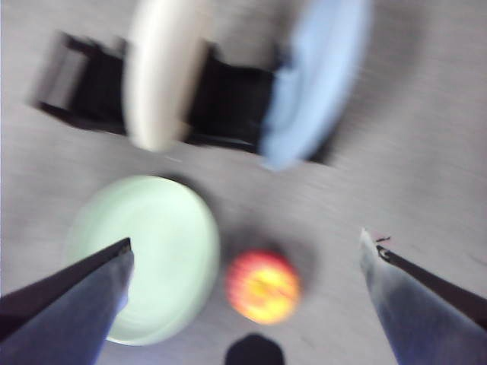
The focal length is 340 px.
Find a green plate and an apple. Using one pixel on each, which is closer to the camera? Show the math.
Green plate: pixel (168, 222), depth ≈ 43.9 cm
Apple: pixel (262, 280), depth ≈ 33.0 cm
Comparison: 33.0 < 43.9
Closer to the camera: apple
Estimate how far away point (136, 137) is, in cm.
33.6
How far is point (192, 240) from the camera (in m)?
0.420
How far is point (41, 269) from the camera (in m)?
0.481
